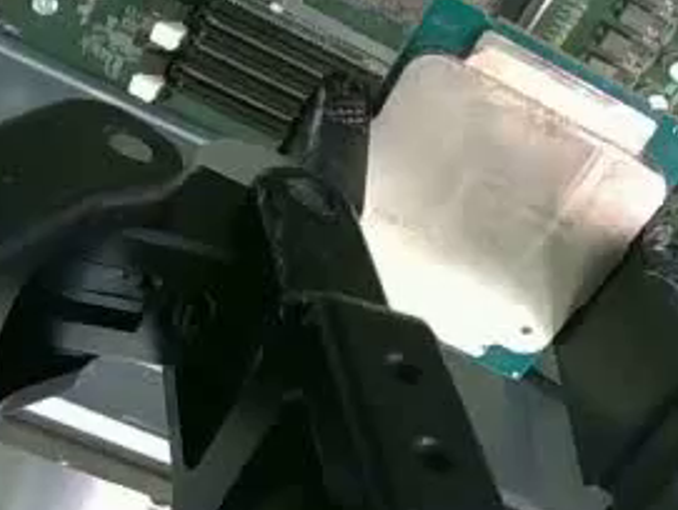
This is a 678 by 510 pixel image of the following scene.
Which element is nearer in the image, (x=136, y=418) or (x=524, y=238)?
(x=524, y=238)

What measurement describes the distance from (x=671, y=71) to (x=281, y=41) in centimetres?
12.7

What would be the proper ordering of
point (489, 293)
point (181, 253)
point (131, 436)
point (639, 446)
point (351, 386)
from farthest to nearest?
point (131, 436) → point (489, 293) → point (639, 446) → point (181, 253) → point (351, 386)

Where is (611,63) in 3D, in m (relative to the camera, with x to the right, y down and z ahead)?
(0.089, -0.062, 0.318)

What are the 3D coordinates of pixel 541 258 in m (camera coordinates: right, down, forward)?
(0.030, 0.001, 0.143)

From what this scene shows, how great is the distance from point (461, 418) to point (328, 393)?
0.01 meters

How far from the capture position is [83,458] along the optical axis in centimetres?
23.3

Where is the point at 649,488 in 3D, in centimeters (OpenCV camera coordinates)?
(3.7, 2.8, 11.6)

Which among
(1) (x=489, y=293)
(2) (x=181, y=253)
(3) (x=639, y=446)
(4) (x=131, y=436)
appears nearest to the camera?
(2) (x=181, y=253)

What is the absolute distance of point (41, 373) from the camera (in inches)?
3.92

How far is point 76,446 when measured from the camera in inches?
9.11

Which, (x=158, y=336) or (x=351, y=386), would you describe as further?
(x=158, y=336)

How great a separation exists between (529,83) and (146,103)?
0.23 meters

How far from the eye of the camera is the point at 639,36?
1.021 feet

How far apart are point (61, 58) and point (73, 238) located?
10.37 inches

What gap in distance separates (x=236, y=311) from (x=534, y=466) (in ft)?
0.68

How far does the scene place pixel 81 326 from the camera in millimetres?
104

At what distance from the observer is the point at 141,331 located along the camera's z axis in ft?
0.35

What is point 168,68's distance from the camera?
0.33m

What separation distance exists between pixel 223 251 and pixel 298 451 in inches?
1.07

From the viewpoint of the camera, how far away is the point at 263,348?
0.10 m

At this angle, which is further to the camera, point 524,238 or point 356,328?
point 524,238

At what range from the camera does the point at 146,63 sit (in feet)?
1.05
